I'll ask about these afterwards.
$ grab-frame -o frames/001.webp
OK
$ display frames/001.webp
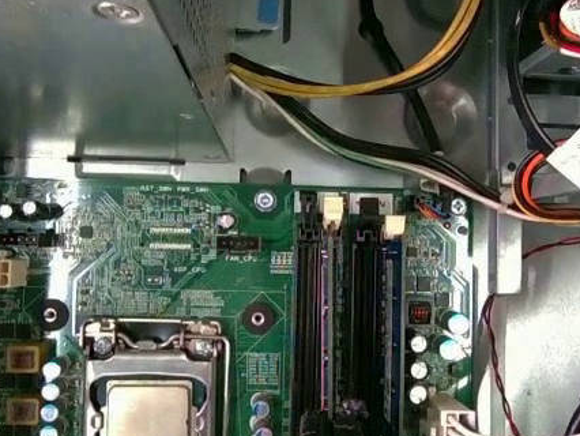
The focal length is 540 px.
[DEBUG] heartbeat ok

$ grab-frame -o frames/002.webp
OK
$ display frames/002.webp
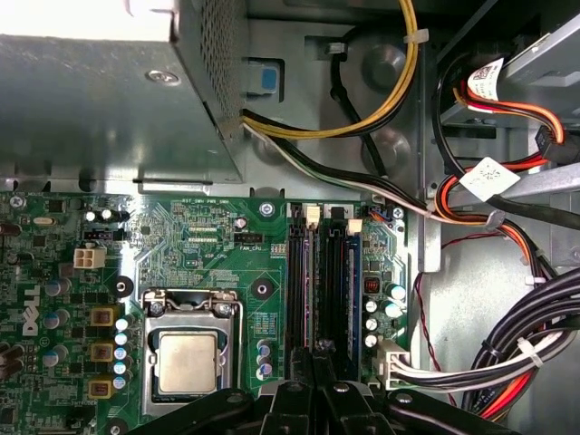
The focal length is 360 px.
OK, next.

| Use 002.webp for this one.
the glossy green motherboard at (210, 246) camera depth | 19.5 centimetres |
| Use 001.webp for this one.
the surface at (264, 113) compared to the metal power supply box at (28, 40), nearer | the metal power supply box at (28, 40) |
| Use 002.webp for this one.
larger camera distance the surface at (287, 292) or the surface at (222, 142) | the surface at (287, 292) |
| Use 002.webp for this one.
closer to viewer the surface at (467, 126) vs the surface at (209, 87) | the surface at (209, 87) |
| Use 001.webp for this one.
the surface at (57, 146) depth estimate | 18.2 centimetres |
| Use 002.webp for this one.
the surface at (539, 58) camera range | 13.2 centimetres |
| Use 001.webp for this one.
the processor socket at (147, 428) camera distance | 19.0 centimetres |
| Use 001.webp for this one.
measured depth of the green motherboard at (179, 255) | 19.9 centimetres |
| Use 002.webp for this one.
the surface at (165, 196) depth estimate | 19.5 centimetres |
